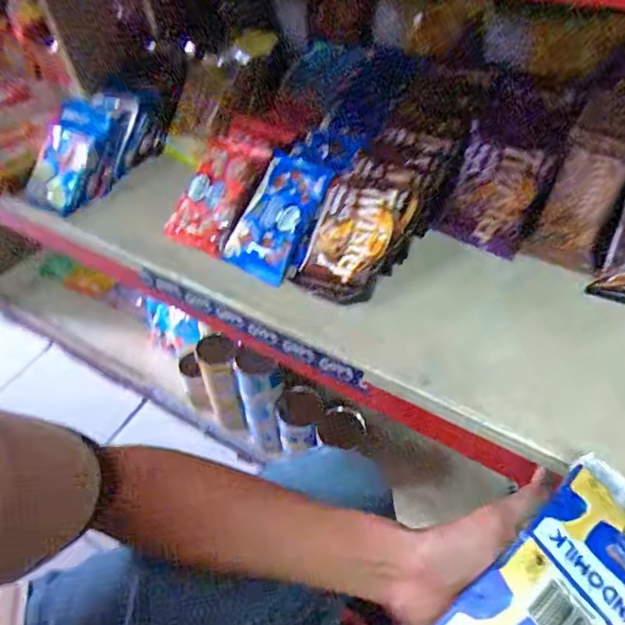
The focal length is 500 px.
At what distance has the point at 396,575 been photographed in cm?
33.8

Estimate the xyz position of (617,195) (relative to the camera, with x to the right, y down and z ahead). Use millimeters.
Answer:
(320, -122, 527)

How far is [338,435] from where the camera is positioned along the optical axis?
2.615ft

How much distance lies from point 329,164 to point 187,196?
0.607 feet

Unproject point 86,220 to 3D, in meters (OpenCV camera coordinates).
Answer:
(-0.290, -0.117, 0.644)

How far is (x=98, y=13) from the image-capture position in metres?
0.717

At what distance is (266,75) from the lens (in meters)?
0.729

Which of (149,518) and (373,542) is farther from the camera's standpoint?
(149,518)

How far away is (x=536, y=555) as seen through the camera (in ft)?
1.059

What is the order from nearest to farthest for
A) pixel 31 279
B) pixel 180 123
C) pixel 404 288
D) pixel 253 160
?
pixel 404 288 < pixel 253 160 < pixel 180 123 < pixel 31 279

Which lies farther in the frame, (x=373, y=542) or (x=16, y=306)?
(x=16, y=306)

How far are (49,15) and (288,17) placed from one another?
1.268 feet

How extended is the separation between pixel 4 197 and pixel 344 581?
654mm

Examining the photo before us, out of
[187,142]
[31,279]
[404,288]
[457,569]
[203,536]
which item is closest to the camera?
[457,569]

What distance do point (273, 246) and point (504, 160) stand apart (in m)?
0.277

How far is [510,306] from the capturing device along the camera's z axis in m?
0.552

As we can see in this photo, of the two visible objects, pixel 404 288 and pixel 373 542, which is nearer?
pixel 373 542

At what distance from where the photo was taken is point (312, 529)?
1.207ft

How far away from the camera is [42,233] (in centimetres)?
71.1

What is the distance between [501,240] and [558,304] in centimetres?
9.5

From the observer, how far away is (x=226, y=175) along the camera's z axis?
64.3cm

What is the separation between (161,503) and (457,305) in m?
0.357

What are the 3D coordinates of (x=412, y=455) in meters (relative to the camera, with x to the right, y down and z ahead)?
(0.158, 0.225, 0.791)
